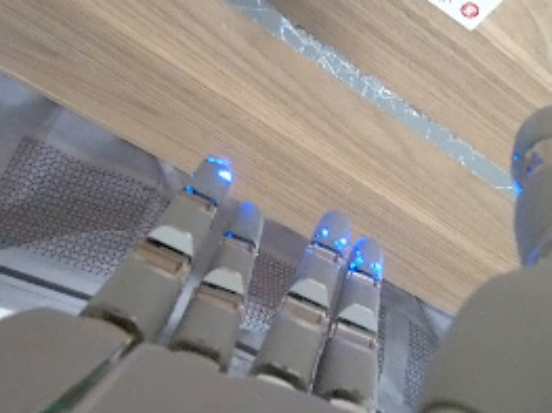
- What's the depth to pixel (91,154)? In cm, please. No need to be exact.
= 47
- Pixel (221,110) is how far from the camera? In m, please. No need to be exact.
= 0.37
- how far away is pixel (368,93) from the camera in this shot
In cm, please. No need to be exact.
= 29
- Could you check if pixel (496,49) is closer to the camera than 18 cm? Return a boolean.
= False
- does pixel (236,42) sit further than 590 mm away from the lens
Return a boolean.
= False
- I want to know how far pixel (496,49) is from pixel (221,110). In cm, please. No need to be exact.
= 20
